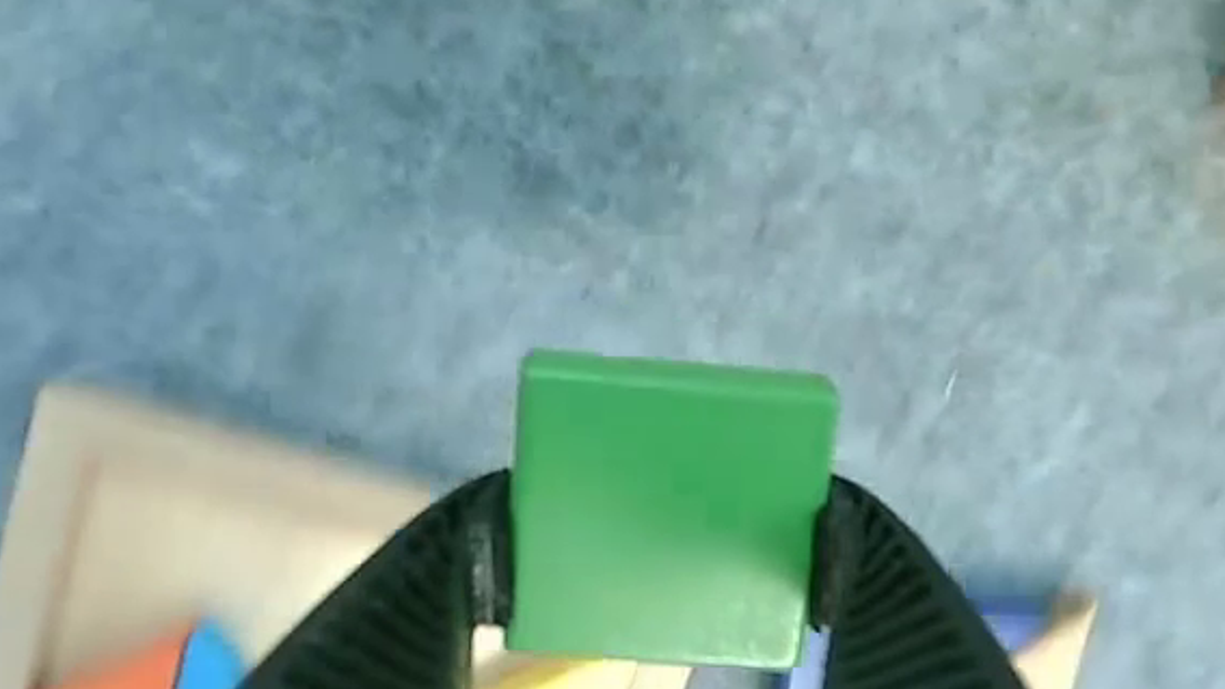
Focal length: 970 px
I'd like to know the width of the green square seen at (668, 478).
roughly 3.5 cm
